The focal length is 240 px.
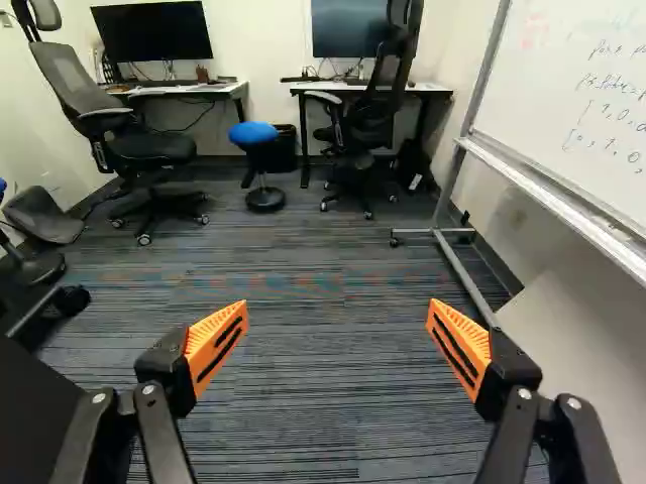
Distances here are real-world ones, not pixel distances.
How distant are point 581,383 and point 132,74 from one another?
3.552 m

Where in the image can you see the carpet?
(304, 374)

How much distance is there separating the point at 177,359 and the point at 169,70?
9.401 feet

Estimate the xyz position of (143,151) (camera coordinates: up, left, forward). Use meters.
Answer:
(0.590, 1.099, 1.394)

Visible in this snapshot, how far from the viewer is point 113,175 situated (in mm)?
2207

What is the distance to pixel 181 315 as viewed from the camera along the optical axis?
117.7 centimetres

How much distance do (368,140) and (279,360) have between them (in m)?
1.407

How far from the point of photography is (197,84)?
2025mm

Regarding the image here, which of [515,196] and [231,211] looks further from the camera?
[231,211]

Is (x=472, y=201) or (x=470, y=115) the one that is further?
(x=472, y=201)

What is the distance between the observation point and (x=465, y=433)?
0.821 metres

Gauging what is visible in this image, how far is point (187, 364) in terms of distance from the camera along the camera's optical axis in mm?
116

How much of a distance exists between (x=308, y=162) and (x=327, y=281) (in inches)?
60.69

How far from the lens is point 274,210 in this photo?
194.7 cm

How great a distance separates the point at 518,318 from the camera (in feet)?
3.326

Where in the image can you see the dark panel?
(30, 425)

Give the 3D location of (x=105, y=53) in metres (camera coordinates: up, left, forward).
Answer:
(1.650, 1.878, 1.916)

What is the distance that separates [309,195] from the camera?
2.152m
